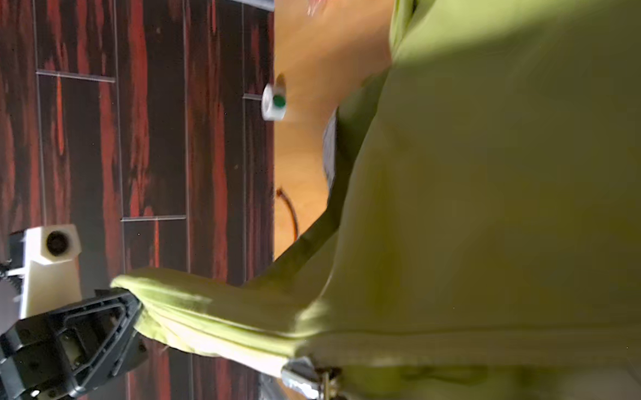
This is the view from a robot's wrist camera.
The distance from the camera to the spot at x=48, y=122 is 61 cm.
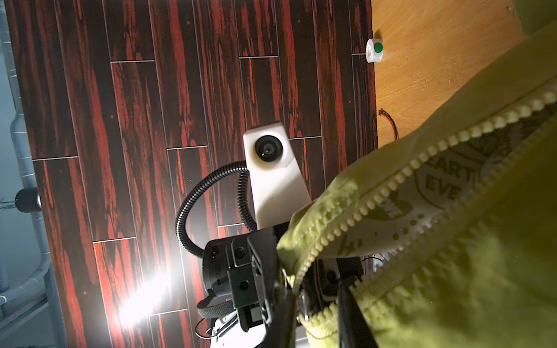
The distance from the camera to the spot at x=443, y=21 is 36 cm.
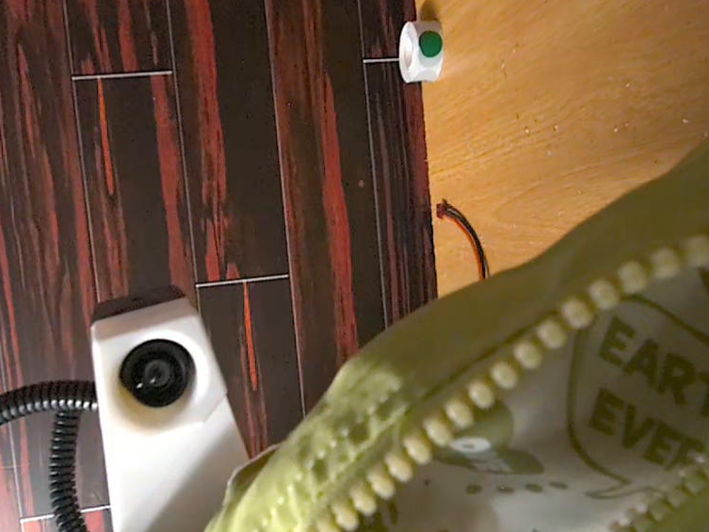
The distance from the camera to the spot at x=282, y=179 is 76 cm.
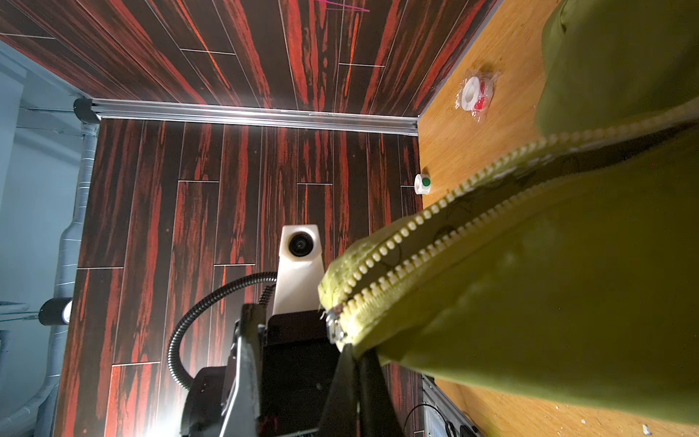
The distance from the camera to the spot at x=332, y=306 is 10 cm.
